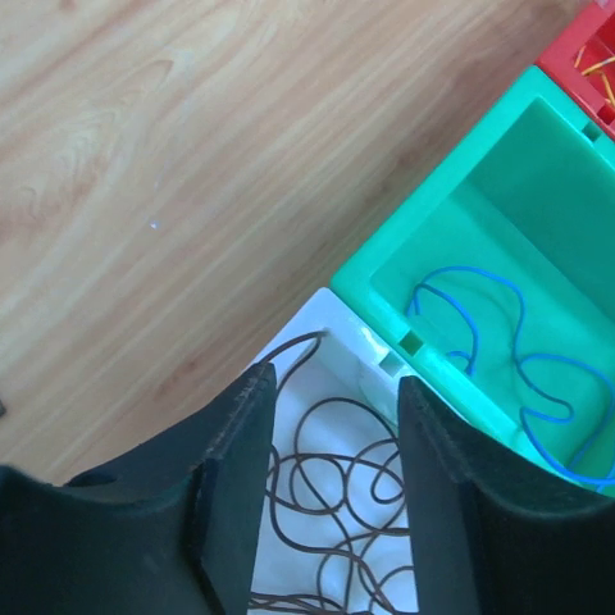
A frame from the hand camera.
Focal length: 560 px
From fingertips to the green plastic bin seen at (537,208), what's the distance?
16.1 cm, roughly.
